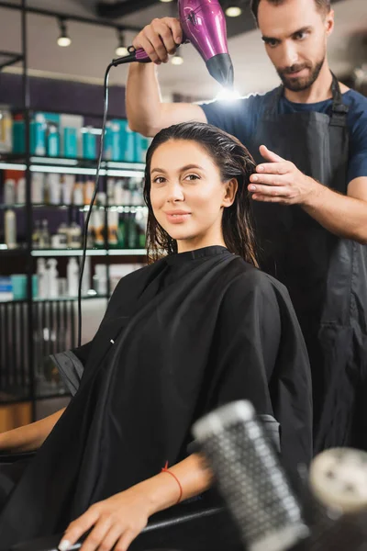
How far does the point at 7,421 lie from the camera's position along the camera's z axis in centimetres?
449

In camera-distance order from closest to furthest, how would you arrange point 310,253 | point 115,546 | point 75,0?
point 115,546 < point 310,253 < point 75,0

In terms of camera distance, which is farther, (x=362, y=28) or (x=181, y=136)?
(x=362, y=28)

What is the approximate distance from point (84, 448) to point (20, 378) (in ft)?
11.5

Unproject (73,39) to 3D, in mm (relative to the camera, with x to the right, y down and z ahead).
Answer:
(-882, -1900, 5117)

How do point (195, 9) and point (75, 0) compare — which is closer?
point (195, 9)

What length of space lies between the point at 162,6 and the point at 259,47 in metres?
0.79

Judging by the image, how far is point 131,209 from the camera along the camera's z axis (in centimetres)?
522

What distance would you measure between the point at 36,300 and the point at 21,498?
11.6 ft

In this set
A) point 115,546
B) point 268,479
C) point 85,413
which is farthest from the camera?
point 85,413

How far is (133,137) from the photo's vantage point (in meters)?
5.18

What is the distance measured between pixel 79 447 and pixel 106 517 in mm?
389

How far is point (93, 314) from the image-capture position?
4.73 m

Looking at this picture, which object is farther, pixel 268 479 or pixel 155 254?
pixel 155 254

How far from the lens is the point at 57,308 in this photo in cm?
482

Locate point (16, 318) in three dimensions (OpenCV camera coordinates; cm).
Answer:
(-122, 31, 464)

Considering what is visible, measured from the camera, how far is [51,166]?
478 cm

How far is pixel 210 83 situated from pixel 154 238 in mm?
4292

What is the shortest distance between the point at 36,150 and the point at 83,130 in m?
0.49

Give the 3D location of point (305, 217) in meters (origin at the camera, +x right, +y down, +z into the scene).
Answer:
(0.33, -0.16, 1.71)

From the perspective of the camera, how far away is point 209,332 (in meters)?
1.37

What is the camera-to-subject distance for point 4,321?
4.64 m

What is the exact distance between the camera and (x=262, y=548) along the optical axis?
46 centimetres
